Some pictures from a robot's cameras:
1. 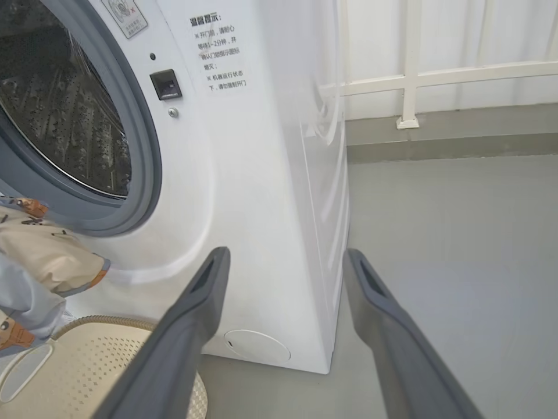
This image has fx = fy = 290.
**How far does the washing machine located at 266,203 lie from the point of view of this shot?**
about 25.0 centimeters

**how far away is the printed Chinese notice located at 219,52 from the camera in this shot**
about 18.5 centimeters

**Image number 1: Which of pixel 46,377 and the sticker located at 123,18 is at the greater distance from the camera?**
pixel 46,377

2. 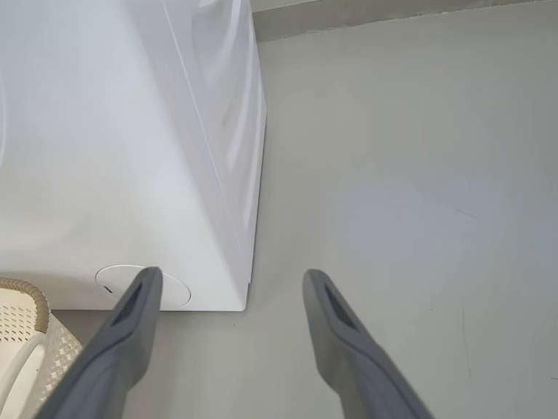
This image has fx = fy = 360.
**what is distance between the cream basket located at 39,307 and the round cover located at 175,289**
about 13.3 centimeters

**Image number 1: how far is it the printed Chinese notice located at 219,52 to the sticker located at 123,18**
about 8.7 centimeters

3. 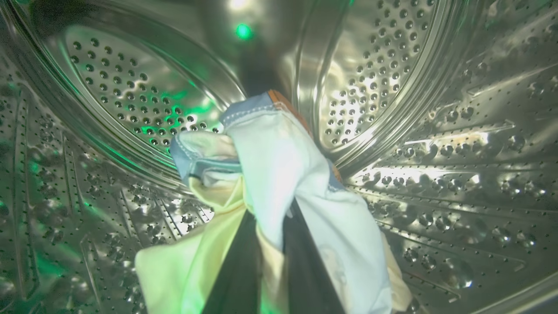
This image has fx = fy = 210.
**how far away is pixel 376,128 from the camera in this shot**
about 28.7 centimeters

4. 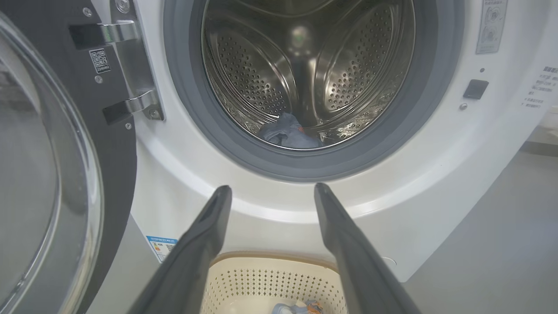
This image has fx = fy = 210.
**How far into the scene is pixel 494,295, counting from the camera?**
about 46.3 centimeters

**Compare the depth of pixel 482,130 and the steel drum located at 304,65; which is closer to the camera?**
pixel 482,130

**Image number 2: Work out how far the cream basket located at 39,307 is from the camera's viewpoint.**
about 30.9 centimeters

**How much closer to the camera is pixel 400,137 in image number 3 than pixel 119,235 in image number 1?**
9.7 centimeters

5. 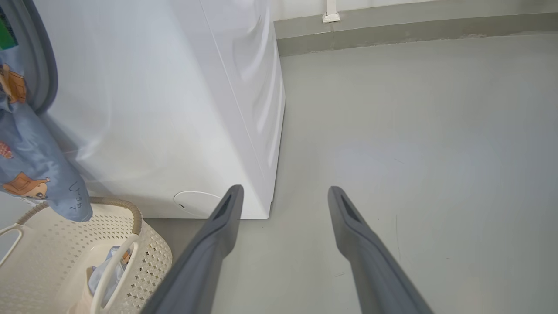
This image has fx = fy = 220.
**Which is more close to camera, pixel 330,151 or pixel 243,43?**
pixel 243,43

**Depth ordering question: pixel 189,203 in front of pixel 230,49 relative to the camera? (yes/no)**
no

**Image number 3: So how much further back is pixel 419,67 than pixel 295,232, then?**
about 17.5 centimeters

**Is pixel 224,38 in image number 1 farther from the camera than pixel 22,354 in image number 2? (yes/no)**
no

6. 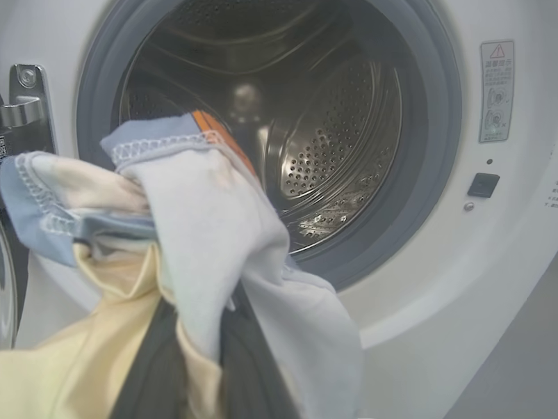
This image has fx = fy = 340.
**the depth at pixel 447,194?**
about 34.7 centimeters

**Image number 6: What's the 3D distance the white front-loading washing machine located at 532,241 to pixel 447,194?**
about 9.3 centimeters

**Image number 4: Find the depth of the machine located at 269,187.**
about 35.8 centimeters

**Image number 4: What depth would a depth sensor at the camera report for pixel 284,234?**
about 39.1 centimeters

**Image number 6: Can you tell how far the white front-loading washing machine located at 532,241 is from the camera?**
about 36.0 centimeters

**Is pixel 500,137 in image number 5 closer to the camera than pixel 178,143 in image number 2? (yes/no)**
no

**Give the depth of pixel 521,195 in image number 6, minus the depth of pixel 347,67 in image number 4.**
-21.7 centimeters

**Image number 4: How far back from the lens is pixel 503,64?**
about 22.4 centimeters

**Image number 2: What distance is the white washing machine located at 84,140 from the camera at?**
about 21.1 centimeters

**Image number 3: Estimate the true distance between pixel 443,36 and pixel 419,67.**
about 3.7 centimeters

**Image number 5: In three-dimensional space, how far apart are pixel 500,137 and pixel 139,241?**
about 72.0 centimeters

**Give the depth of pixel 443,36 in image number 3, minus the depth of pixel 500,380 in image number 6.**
-51.5 centimeters

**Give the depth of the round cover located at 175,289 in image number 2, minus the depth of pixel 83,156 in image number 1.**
-15.8 centimeters

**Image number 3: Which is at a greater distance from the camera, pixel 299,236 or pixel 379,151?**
pixel 379,151

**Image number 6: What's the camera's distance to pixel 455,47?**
about 28.3 centimeters

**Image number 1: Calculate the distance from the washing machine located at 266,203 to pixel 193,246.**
about 12.7 centimeters

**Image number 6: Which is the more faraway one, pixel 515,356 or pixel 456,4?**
pixel 515,356

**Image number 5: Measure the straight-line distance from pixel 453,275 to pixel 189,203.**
about 42.6 centimeters

